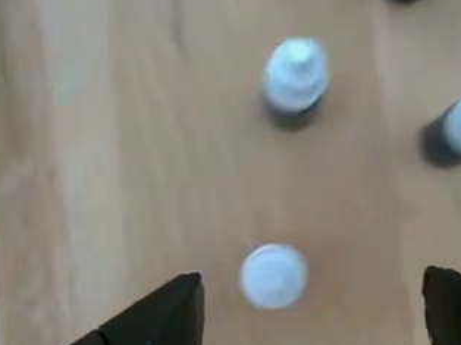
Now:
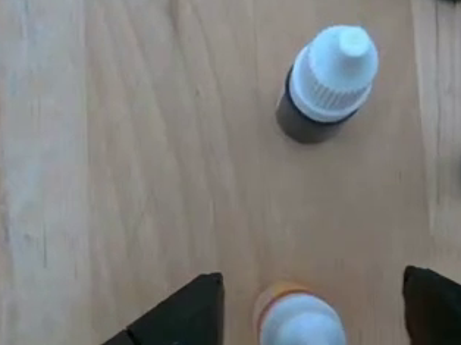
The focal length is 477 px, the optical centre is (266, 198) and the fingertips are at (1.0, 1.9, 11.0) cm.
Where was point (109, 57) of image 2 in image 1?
[131, 72]
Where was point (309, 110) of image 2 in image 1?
[279, 105]
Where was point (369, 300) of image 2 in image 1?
[348, 254]
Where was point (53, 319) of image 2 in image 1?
[101, 278]
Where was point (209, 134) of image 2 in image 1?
[213, 128]
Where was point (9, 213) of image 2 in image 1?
[64, 200]
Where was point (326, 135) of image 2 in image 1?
[304, 122]
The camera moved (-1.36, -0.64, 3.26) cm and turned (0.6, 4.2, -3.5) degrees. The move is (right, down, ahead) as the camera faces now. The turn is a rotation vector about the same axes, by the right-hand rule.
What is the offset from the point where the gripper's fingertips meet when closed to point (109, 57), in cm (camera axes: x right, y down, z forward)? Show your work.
Same point in image 1: (131, 72)
Lens distortion: small
With the camera's turn undone = (131, 72) rotated by (-0.6, -4.2, 3.5) degrees = (101, 65)
Disparity in x = 101 - 109 = -8 px, too small to triangulate
Depth by eye: about 12.8 cm
Right of the camera = (x - centre x) * depth / focal length = (109 - 266) * 12.8 / 477 = -4.2 cm
Down from the camera = (y - centre y) * depth / focal length = (57 - 198) * 12.8 / 477 = -3.8 cm
Offset = (right, down, depth) - fingertips = (-4.2, -3.8, 12.8) - (1.0, 1.9, 11.0) = (-5.2, -5.7, 1.8) cm
Between the fingers? no
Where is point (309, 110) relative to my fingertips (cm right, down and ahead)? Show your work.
Same point in image 1: (279, 105)
Lens distortion: small
With the camera's turn undone = (279, 105) rotated by (-0.6, -4.2, 3.5) degrees = (250, 110)
Disparity in x = 250 - 309 = -59 px
Pixels from centre = 250 - 266 = -16 px
Depth = (focal length * move right - pixels from centre * move ahead) / disparity = (477 * (-1.36) - (-16) * 3.26) / (-59) = (-648.72 - (-52.16)) / (-59) = -596.56 / (-59) = 10.1 cm
Right of the camera = (x - centre x) * depth / focal length = (309 - 266) * 10.1 / 477 = 0.9 cm
Down from the camera = (y - centre y) * depth / focal length = (110 - 198) * 10.1 / 477 = -1.9 cm
Offset = (right, down, depth) - fingertips = (0.9, -1.9, 10.1) - (1.0, 1.9, 11.0) = (-0.1, -3.8, -0.9) cm
Between the fingers? no
